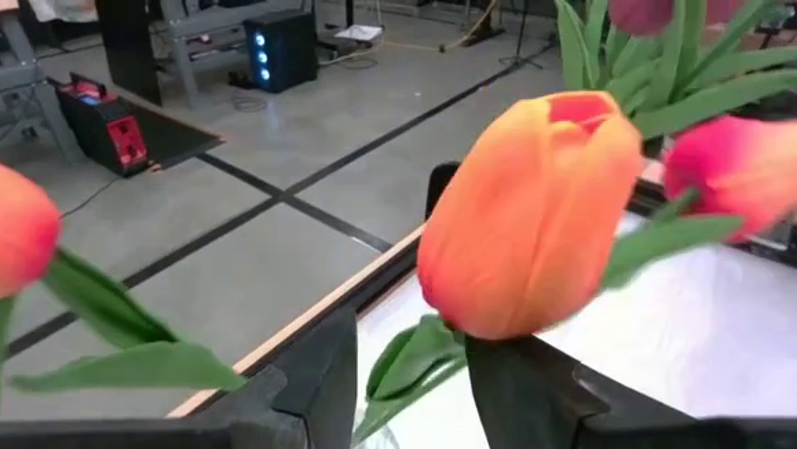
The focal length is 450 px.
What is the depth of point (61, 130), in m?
2.473
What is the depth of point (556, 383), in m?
0.067
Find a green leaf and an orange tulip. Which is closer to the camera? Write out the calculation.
Green leaf: pixel (156, 364), depth: about 14.5 cm
Orange tulip: pixel (518, 238), depth: about 8.0 cm
Comparison: 8.0 < 14.5
Closer to the camera: orange tulip
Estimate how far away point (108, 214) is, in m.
2.132
